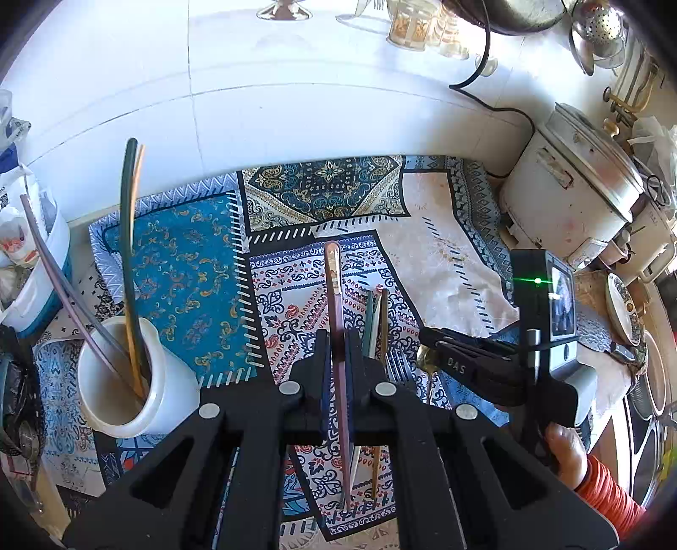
Q1. In terms of depth, which comes first from the camera: the point at [455, 391] or the point at [160, 352]?
Options: the point at [455, 391] | the point at [160, 352]
A1. the point at [160, 352]

Q2. How far does the point at [303, 310] sit from the point at [160, 352]?
Options: 12.0 inches | 6.2 inches
A2. 6.2 inches

Q3. Which has the larger distance to the camera, the point at [335, 339] or the point at [497, 275]?
Options: the point at [335, 339] | the point at [497, 275]
A3. the point at [497, 275]

Q4. The point at [497, 275] and the point at [335, 339]: distance?
Options: 12.7 inches | 20.9 inches | 7.7 inches
A4. 12.7 inches

Q5. Can you measure the point at [455, 391] to the point at [457, 270]?
Options: 1.6 inches | 12.7 inches | 6.4 inches | 3.2 inches
A5. 6.4 inches

